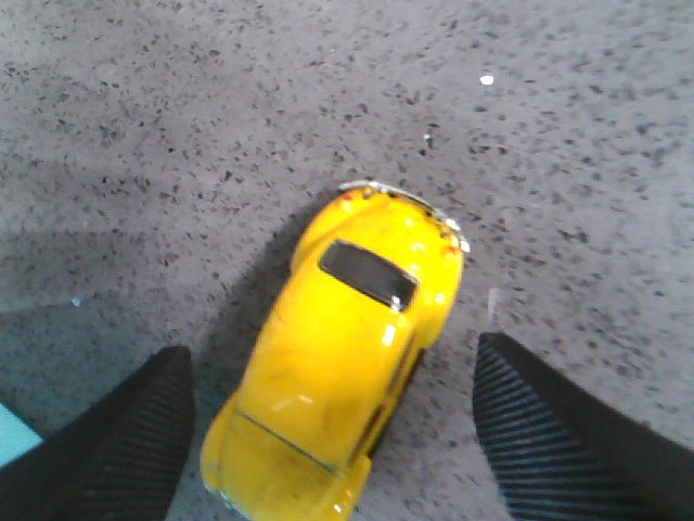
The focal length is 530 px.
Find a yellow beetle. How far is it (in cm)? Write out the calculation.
Location: (367, 297)
Opposite edges: (263, 324), (403, 391)
Apparent size = sqrt((403 - 263)^2 + (391 - 324)^2) = 155 px
True size ≈ 4.5 cm
Distance from the camera = focal length * true size / apparent size = 530 * 4.5 / 155 = 15.4 cm
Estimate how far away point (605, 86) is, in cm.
16.5
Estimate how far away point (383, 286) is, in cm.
14.1
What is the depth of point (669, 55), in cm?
16.1
